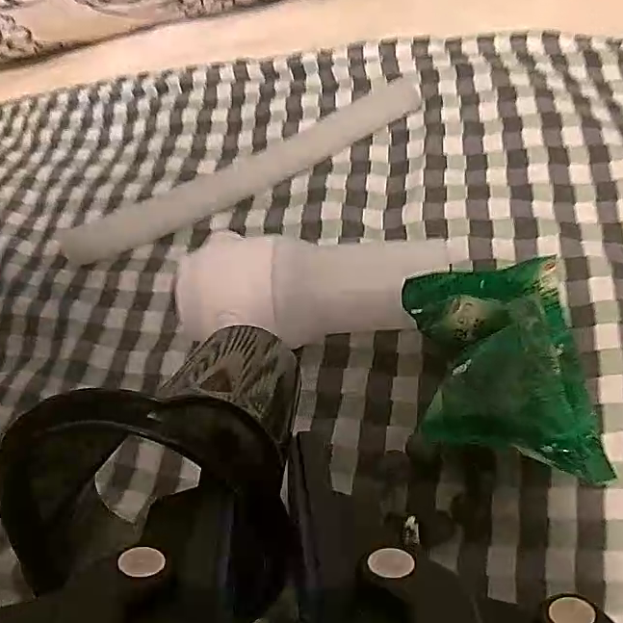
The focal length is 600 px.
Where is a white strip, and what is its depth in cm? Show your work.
Position in the image: (142, 223)
Edges: (65, 257), (421, 92)
Apparent size = √((421 − 65)² + (257 − 92)²) = 392 px
Real size ≈ 20.0 cm
Distance = focal length × real size ÷ apparent size = 600 × 20.0 ÷ 392 = 30.6 cm
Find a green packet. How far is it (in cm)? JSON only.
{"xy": [516, 388], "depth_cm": 16.6}
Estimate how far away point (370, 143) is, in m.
0.280
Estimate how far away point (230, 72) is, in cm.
35.2
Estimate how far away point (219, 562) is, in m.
0.079
